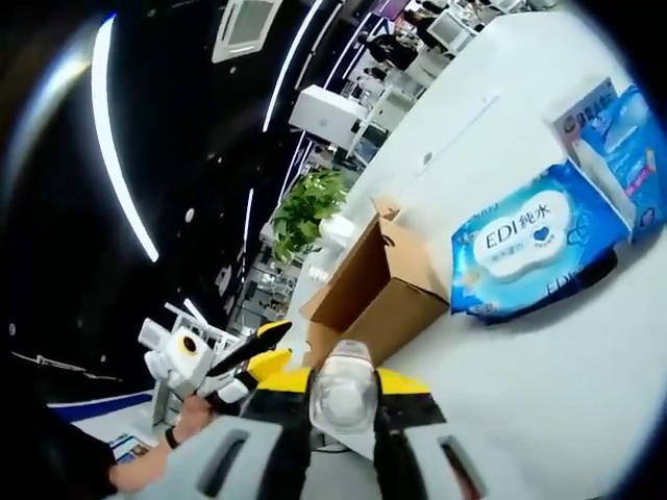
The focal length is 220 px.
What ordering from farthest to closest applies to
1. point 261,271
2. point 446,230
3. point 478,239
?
point 261,271, point 446,230, point 478,239

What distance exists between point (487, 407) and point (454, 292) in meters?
0.12

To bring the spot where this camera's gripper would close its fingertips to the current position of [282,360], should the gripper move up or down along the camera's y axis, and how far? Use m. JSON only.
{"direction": "down", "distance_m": 0.036}

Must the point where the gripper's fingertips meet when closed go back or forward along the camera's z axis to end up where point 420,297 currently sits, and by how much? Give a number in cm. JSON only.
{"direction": "forward", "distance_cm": 10.5}

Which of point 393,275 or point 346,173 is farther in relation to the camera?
point 346,173

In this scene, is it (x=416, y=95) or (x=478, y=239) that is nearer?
(x=478, y=239)

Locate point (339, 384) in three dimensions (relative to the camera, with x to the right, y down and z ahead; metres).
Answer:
(-0.002, 0.053, 0.089)

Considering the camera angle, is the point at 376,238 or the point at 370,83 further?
the point at 370,83

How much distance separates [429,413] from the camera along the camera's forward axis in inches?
2.42

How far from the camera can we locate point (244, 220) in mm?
4917

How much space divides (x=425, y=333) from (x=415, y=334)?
18mm

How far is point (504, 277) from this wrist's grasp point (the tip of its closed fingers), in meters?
0.13

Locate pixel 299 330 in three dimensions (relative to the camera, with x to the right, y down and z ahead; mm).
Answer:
(-208, 303, 1008)

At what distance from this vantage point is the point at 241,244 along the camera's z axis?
5.25m

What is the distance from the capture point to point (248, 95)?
2.51 metres

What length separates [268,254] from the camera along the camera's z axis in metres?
5.88

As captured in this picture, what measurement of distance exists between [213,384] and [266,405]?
7.63 inches

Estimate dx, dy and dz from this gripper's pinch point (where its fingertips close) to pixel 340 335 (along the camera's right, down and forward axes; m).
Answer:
(-0.018, 0.103, 0.363)

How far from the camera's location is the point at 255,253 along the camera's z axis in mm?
5849

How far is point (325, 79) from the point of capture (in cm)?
459.1

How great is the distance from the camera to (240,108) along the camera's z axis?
2.56 metres

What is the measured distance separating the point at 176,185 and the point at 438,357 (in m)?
3.29

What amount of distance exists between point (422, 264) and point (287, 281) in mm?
6009

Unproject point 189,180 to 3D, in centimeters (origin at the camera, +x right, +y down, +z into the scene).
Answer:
(-220.3, -124.7, 239.5)

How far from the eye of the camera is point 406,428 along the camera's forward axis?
54 mm

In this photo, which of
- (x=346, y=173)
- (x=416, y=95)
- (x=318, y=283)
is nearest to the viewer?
(x=318, y=283)

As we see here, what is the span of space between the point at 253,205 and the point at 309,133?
8.189 ft
